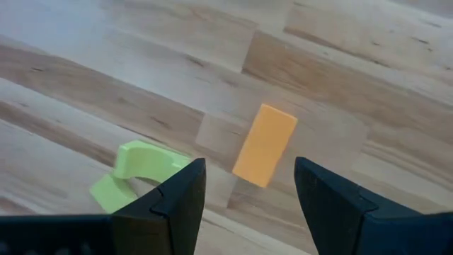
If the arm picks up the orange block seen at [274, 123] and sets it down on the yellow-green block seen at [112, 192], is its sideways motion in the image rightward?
no
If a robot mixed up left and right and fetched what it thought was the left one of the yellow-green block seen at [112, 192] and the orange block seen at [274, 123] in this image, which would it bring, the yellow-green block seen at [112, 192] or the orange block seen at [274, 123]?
the orange block
